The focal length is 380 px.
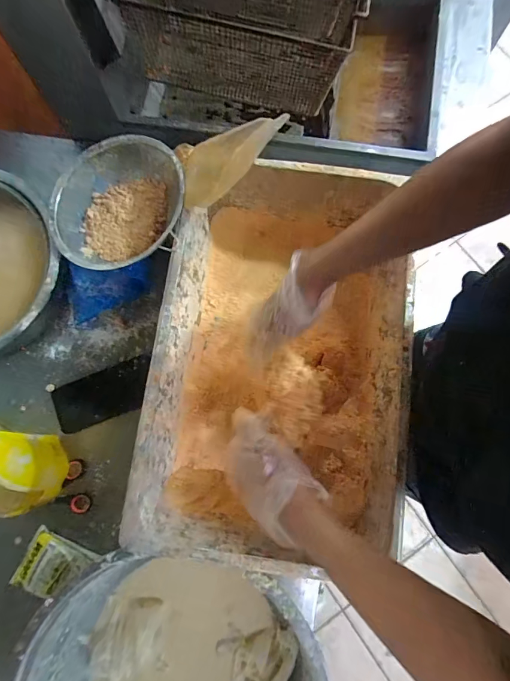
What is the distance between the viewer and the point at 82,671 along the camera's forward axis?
52.7 centimetres

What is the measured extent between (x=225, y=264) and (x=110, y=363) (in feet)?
0.845

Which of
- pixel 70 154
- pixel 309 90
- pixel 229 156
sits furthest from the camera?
pixel 70 154

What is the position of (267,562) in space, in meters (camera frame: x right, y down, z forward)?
(0.015, 0.256, 0.436)

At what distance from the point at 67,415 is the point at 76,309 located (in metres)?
0.180

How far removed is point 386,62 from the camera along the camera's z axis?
0.758 metres

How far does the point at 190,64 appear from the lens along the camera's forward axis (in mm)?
630

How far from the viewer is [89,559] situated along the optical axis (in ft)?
1.833

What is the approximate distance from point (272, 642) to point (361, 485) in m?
0.256

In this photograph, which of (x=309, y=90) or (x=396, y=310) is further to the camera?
(x=309, y=90)

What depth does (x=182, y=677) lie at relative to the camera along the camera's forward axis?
53.6 cm

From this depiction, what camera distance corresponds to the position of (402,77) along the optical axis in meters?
0.756

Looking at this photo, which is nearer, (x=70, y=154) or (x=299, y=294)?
(x=299, y=294)

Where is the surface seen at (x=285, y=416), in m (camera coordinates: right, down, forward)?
(0.042, 0.106, 0.531)

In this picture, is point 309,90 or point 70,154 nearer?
point 309,90

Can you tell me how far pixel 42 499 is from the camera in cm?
56.0

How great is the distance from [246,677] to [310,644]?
0.180m

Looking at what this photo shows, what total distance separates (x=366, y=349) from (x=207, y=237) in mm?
313

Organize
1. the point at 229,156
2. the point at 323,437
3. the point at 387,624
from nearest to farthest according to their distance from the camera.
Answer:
1. the point at 387,624
2. the point at 229,156
3. the point at 323,437

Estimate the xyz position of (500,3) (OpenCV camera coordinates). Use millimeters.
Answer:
(486, -667, 750)

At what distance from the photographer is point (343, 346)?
0.617 metres

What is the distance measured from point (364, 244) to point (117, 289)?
1.321ft

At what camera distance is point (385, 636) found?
34.6cm
